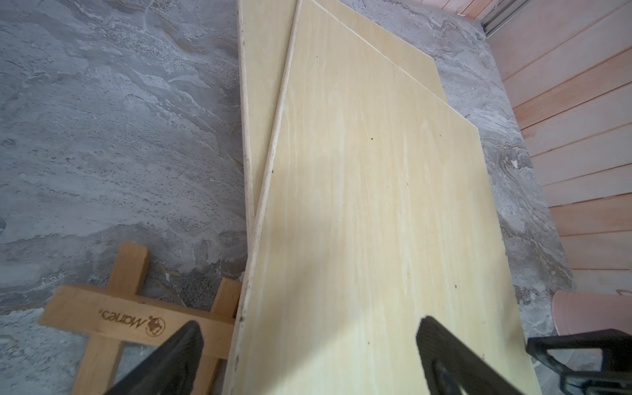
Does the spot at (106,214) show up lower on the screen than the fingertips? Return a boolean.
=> False
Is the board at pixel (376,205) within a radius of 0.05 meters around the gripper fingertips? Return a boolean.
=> False
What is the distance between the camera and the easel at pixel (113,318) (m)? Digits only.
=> 0.14
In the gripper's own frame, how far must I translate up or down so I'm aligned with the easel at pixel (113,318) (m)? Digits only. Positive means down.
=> 0.04
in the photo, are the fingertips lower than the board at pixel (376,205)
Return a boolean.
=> True
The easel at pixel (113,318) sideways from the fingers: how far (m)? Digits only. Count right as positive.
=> -0.12
